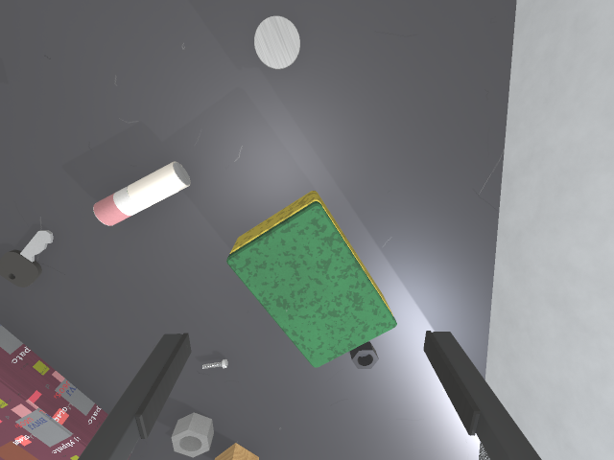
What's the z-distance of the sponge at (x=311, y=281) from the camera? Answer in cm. around 15.4 centimeters
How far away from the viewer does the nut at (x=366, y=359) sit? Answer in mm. around 208 millimeters
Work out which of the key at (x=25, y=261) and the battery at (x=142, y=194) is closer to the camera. the battery
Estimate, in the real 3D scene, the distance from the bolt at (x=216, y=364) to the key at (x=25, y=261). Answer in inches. around 5.2 inches
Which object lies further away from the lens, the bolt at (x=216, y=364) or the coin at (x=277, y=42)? the bolt
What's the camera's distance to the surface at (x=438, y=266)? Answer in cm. around 18.8 centimeters
